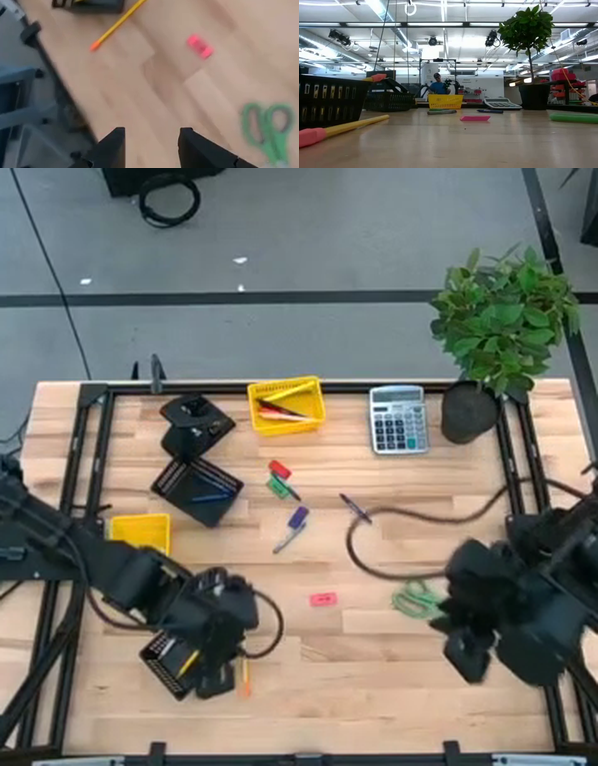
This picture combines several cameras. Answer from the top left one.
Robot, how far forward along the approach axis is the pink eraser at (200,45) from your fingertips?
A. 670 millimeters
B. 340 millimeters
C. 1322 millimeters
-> B. 340 millimeters
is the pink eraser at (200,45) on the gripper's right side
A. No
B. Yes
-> B. Yes
